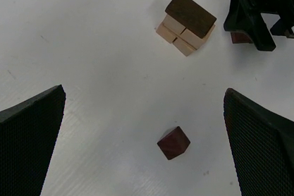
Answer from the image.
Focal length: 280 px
left shift needed to align gripper with the wood block tower at (187, 24)? True or false? -> false
left shift needed to align gripper with the single dark cube at (173, 143)? True or false? -> false
Teleop check — nudging the hand 7 cm forward, would it still be short of the wood block tower at (187, 24)? True or false? -> true
Along the tool's pointing axis, how far past the tip is the single dark cube at (173, 143) (centimetres)? Roughly is fine. -> Close to 7 cm.
